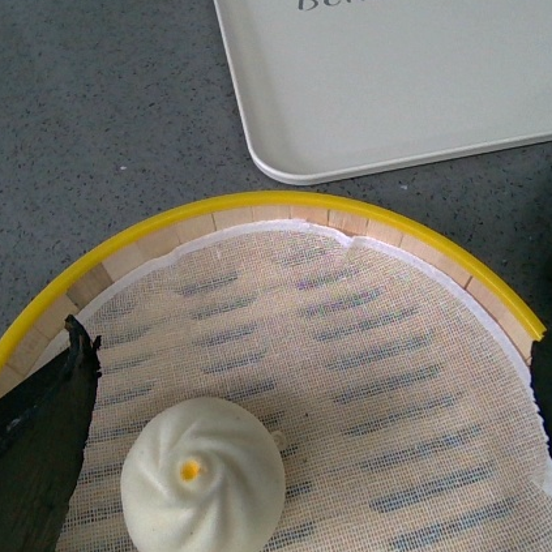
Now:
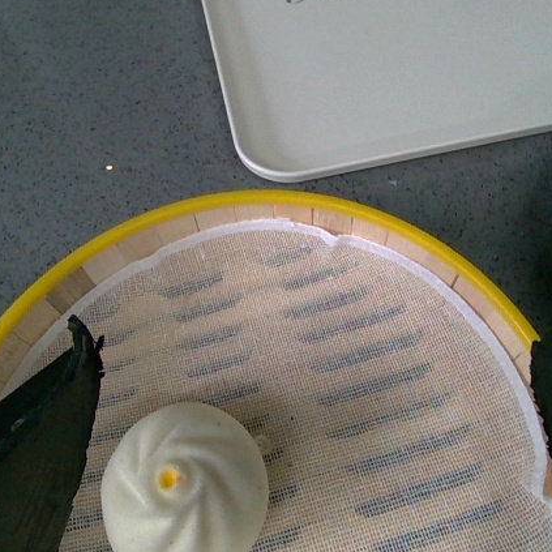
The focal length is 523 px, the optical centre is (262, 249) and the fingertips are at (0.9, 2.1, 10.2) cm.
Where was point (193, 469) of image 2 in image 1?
[214, 462]
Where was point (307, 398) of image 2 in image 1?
[321, 396]
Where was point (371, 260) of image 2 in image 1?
[385, 261]
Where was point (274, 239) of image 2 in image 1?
[290, 239]
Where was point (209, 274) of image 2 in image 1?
[225, 273]
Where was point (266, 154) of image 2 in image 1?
[279, 157]
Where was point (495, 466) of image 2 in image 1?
[506, 464]
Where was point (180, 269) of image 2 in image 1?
[197, 267]
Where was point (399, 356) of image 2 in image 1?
[412, 356]
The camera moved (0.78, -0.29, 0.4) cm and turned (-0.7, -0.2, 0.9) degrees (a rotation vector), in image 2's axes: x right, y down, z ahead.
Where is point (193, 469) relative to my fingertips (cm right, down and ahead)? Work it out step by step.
In image 1: (214, 462)
Lens distortion: small
Without the rotation = (214, 462) rotated by (0.7, 0.2, -0.9) degrees = (219, 455)
Disparity in x = 219 − 193 = 26 px
Pixels from centre = 219 − 262 = -43 px
Depth = (focal length × move right − pixels from centre × move ahead) / disparity = (523 × 0.78 − (-43) × 0.4) / 26 = (407.94 − (-17.2)) / 26 = 425.14 / 26 = 16.4 cm
Right of the camera = (x − centre x) × depth / focal length = (193 − 262) × 16.4 / 523 = -2.2 cm
Down from the camera = (y − centre y) × depth / focal length = (469 − 249) × 16.4 / 523 = 6.9 cm
From the fingertips = (right, down, depth) − fingertips = (-2.2, 6.9, 16.4) − (0.9, 2.1, 10.2) = (-3.1, 4.8, 6.2) cm
Would the fingertips close on that exact spot? no
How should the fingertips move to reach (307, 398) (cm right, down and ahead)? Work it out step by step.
In image 1: (321, 396)
Lens distortion: small
Without the rotation = (321, 396) rotated by (0.7, 0.2, -0.9) degrees = (325, 388)
Disparity in x = 325 − 307 = 18 px
Pixels from centre = 325 − 262 = 63 px
Depth = (focal length × move right − pixels from centre × move ahead) / disparity = (523 × 0.78 − 63 × 0.4) / 18 = (407.94 − 25.2) / 18 = 382.74 / 18 = 21.3 cm
Right of the camera = (x − centre x) × depth / focal length = (307 − 262) × 21.3 / 523 = 1.8 cm
Down from the camera = (y − centre y) × depth / focal length = (398 − 249) × 21.3 / 523 = 6.1 cm
From the fingertips = (right, down, depth) − fingertips = (1.8, 6.1, 21.3) − (0.9, 2.1, 10.2) = (0.9, 4.0, 11.1) cm
Would the fingertips close on that exact spot? no
